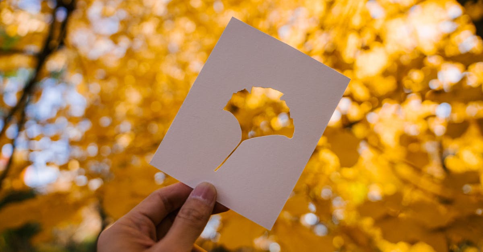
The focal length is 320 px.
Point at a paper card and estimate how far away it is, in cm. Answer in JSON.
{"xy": [221, 131], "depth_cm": 20.7}
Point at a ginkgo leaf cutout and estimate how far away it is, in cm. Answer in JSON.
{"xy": [260, 114], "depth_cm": 25.7}
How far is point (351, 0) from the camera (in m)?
0.273
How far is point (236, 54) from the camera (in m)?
0.215
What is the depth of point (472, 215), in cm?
19.4
